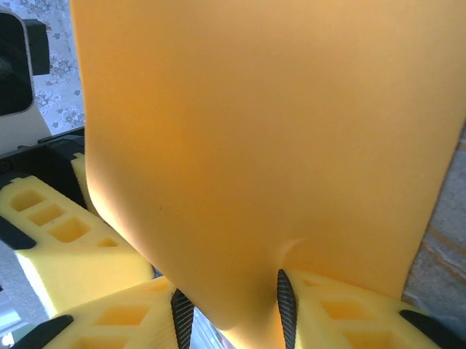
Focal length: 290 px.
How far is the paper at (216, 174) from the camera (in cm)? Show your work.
Real span: about 9.1 cm
Opposite edges: (87, 174), (445, 174)
Span in the image = 445 - 87 = 358 px
Depth = focal length * real span / span in the image = 290 * 9.1 / 358 = 7.4 cm
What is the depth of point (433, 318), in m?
0.061
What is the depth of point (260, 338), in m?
0.099
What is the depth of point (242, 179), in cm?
8.5
